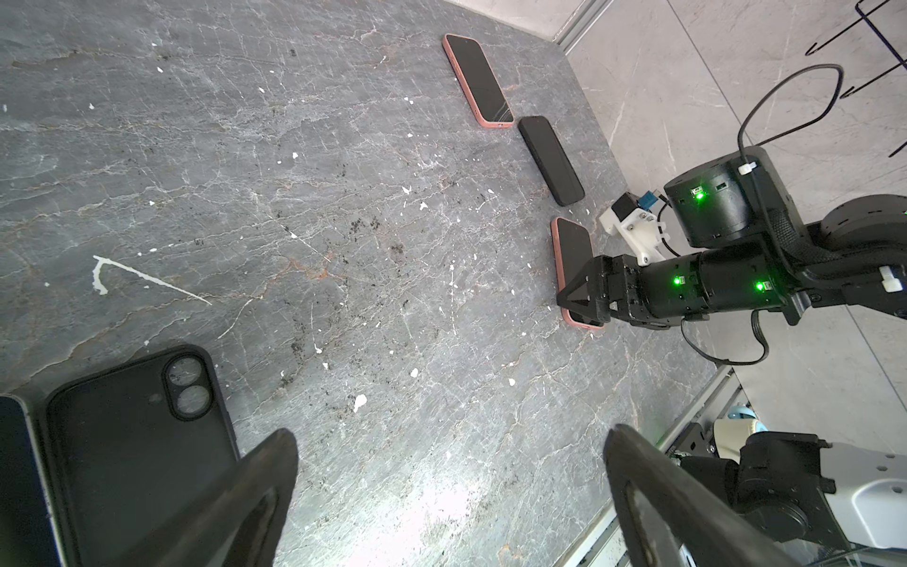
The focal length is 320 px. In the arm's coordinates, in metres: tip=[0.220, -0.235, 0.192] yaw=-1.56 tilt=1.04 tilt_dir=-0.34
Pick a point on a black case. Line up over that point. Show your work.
Black case: pixel (132, 441)
Where the gripper would land: (330, 448)
Error right in the image: about -0.111 m
Error up in the image: about 0.004 m
Image right, in the arm's axes = (cos(yaw), sin(yaw)) = (cos(-1.56), sin(-1.56)) = (0.011, -1.000)
Image up, in the arm's axes = (-sin(yaw), cos(yaw)) = (1.000, 0.011)
Move = error right * image right + error up * image up = -0.111 * (0.011, -1.000) + 0.004 * (1.000, 0.011) = (0.003, 0.111) m
Target = tip + move = (0.220, -0.235) + (0.003, 0.111) = (0.223, -0.124) m
Distance to move = sqrt(0.003^2 + 0.111^2) = 0.111 m
Lined up already (within 0.02 m)? 0.111 >= 0.02, so no
